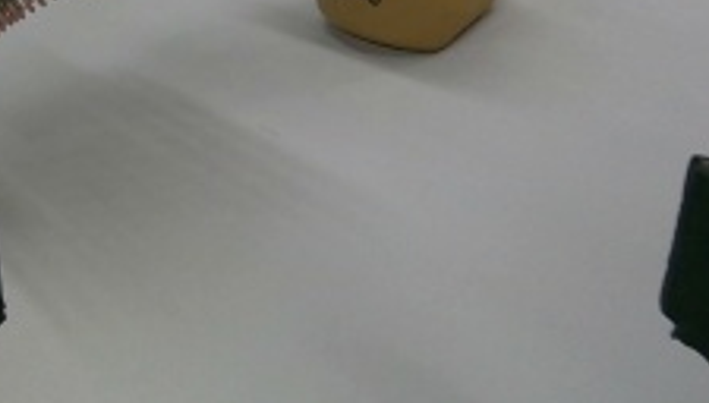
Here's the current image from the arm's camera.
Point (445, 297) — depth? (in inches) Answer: 8.2
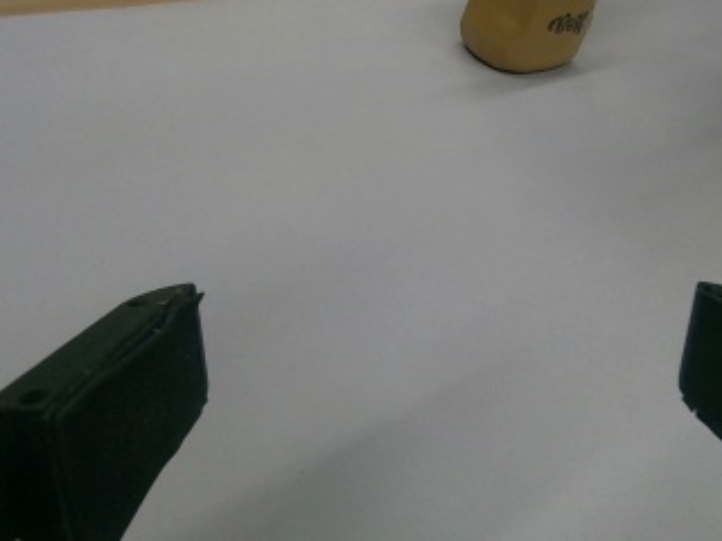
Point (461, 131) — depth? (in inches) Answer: 10.3
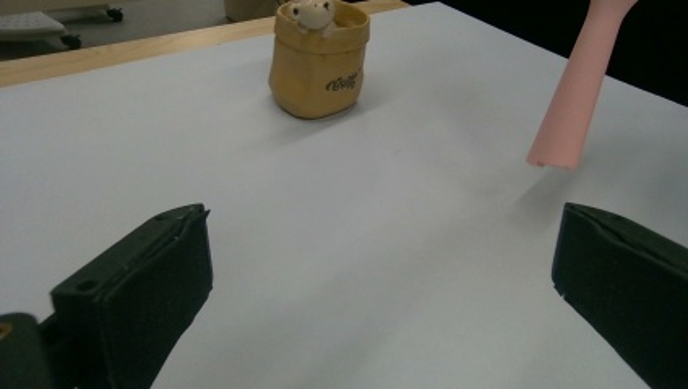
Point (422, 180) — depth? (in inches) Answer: 10.8
